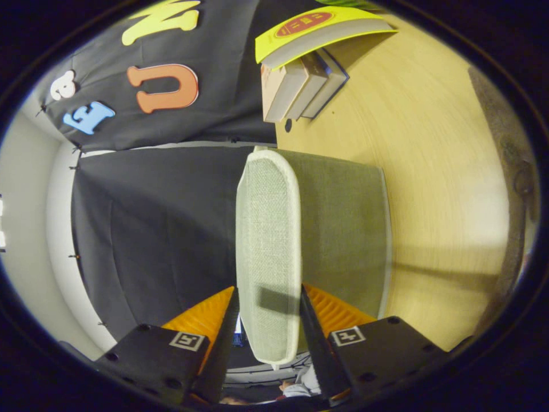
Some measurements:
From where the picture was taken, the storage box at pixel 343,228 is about 17.6 cm away.
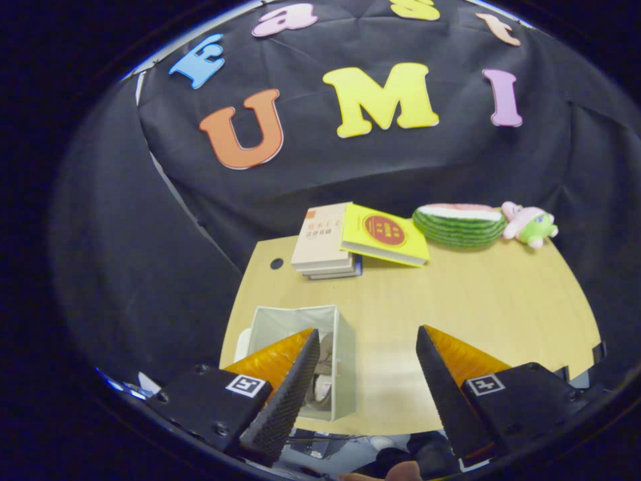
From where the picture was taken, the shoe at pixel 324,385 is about 39.1 cm away.
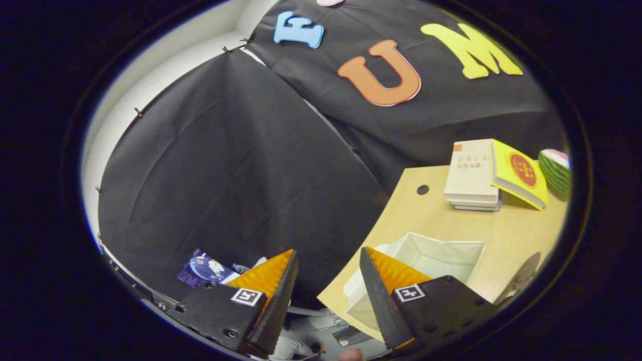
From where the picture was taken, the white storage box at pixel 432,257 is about 32.3 cm away.
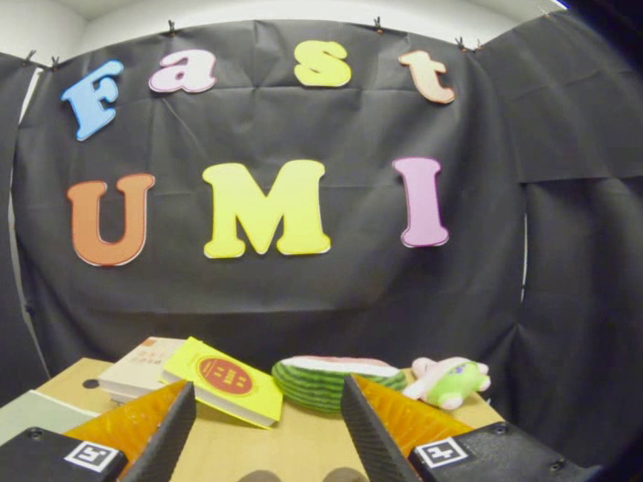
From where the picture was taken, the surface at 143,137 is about 75.8 cm away.
